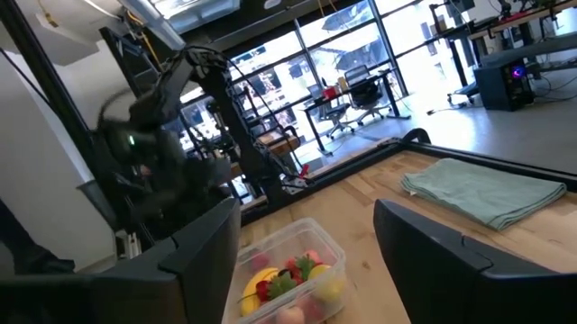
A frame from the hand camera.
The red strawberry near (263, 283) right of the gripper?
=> no
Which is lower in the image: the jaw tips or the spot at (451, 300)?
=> the spot at (451, 300)
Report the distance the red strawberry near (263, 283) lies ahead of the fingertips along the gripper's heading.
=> roughly 22.7 centimetres
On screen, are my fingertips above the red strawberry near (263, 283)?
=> yes
